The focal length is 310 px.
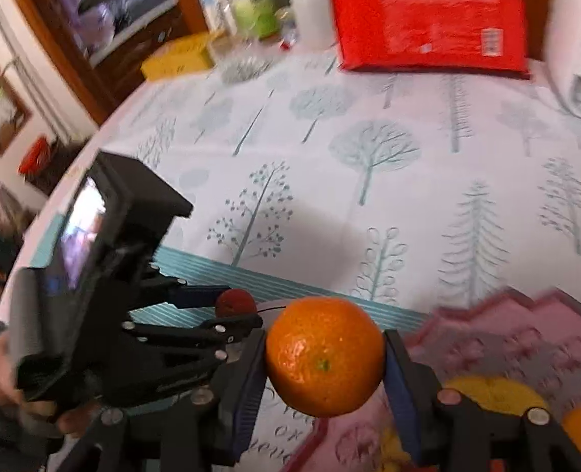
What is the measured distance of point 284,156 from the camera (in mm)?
343

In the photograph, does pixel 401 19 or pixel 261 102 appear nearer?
pixel 401 19

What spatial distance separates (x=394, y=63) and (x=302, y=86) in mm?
134

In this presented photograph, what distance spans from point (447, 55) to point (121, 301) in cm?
45.0

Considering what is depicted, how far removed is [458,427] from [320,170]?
0.287 m

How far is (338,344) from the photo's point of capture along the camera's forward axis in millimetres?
98

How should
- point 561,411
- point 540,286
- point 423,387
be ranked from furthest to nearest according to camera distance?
point 540,286 > point 561,411 > point 423,387

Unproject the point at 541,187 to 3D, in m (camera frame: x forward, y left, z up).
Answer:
(0.244, -0.258, 0.057)

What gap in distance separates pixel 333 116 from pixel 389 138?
3.13 inches

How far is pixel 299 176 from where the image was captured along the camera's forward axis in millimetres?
321

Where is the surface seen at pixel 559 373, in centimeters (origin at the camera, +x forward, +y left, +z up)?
(13.6, -18.1, -9.2)

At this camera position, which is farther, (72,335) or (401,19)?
(401,19)

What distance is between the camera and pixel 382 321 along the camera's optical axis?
0.742 ft

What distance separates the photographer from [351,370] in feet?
0.309

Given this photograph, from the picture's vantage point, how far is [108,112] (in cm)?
111.8

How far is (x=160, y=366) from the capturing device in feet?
0.459

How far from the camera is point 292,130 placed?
36.4 centimetres

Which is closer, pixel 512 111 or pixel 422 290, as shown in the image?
pixel 422 290

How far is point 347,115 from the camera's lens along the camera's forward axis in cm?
35.8

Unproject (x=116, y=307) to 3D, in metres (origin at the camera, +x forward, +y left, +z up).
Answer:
(0.119, 0.078, -0.030)

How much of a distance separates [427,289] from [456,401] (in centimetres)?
17.7

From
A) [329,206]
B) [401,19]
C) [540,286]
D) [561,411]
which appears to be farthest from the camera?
[401,19]

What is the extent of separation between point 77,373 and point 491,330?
0.738ft
